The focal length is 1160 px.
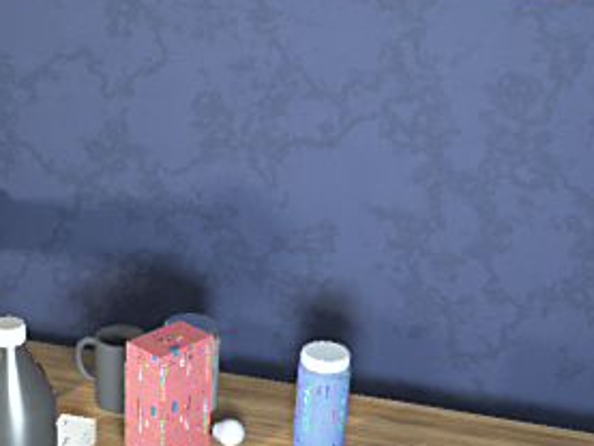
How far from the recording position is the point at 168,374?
4.427ft

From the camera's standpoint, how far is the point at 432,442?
151.1 cm

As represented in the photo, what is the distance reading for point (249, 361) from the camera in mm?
1806

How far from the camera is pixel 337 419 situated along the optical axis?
55.51 inches

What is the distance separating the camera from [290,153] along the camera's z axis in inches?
66.03

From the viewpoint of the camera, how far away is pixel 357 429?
1527 millimetres
